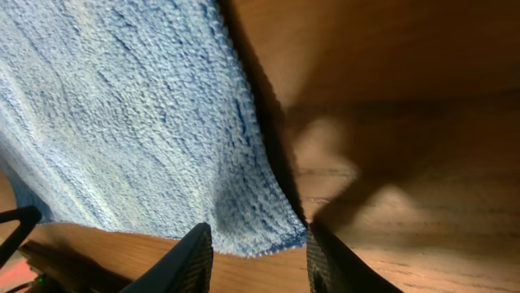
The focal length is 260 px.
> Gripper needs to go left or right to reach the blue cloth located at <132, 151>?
left
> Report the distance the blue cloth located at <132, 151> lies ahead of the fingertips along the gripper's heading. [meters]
0.037
